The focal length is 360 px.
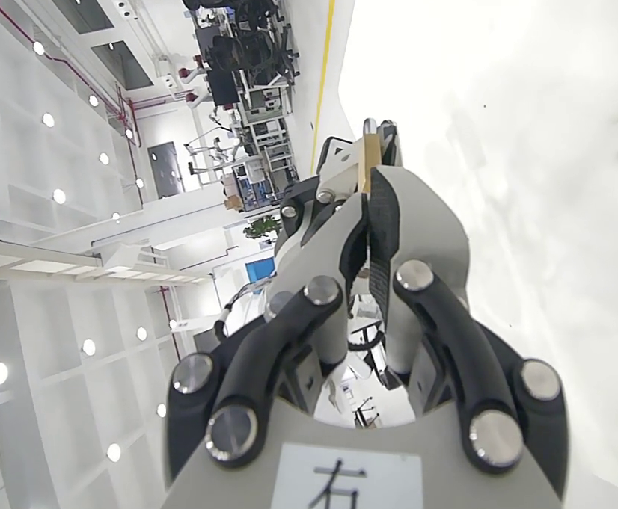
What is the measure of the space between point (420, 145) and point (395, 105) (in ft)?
0.213

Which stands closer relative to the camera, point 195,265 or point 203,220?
point 203,220

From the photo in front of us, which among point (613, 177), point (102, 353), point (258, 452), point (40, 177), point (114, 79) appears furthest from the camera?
point (114, 79)

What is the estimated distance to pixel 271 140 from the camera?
558.7 cm

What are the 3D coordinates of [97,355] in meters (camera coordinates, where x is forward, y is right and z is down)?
(4.670, -2.515, 1.199)

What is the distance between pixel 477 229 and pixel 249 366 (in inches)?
13.24

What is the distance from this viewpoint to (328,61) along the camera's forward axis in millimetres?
2937

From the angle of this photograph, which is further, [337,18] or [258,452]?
[337,18]

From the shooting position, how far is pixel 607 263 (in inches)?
8.48

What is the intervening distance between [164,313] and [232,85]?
3978 mm

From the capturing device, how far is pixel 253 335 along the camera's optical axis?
3.24 inches

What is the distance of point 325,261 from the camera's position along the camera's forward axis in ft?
0.331

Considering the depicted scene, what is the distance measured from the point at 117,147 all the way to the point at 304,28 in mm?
4161

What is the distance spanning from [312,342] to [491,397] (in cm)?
3.8

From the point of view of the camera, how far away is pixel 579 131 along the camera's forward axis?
0.190 meters

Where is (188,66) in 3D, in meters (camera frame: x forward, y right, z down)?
(5.798, -2.045, -3.154)

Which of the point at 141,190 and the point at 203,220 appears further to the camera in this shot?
the point at 141,190

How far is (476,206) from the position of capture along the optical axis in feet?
1.117

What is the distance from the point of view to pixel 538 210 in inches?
10.09

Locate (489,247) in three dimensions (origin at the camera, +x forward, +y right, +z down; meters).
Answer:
(0.348, 0.184, -0.006)

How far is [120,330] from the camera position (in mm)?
5257

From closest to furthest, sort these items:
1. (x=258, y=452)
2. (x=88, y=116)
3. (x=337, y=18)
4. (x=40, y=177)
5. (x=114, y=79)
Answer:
(x=258, y=452) < (x=337, y=18) < (x=40, y=177) < (x=88, y=116) < (x=114, y=79)

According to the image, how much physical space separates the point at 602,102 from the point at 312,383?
0.211 m
